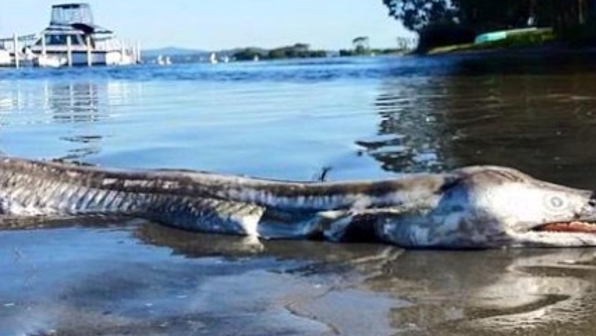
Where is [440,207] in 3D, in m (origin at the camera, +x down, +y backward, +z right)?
(0.18, -4.66, 0.67)

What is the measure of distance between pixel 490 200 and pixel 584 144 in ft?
13.2

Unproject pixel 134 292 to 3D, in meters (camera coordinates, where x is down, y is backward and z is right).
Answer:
(0.49, -3.86, -0.64)

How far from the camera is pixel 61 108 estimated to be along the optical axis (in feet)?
53.7

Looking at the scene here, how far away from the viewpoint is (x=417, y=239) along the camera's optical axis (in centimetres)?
467

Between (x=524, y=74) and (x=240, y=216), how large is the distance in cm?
1791

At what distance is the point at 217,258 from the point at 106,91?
19911mm

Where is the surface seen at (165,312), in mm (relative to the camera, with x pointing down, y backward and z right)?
(519, -3532, -477)

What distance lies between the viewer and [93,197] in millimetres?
5649

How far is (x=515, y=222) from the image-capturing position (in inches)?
182

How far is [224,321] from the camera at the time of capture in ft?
11.2

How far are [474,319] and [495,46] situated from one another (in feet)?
186

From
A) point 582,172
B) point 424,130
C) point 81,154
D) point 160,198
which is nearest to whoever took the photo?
point 160,198

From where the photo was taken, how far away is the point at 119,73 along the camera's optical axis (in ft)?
138

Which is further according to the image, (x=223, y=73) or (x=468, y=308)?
(x=223, y=73)

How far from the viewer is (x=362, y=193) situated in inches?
192

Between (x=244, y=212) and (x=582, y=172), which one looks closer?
(x=244, y=212)

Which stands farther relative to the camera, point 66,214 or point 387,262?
point 66,214

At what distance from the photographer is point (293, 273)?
4.19 meters

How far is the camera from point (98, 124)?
1219cm

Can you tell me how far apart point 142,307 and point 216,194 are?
5.51 ft

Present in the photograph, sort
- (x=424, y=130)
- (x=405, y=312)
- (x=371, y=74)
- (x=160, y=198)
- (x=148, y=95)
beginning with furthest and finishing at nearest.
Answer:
(x=371, y=74), (x=148, y=95), (x=424, y=130), (x=160, y=198), (x=405, y=312)

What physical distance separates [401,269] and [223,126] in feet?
24.0
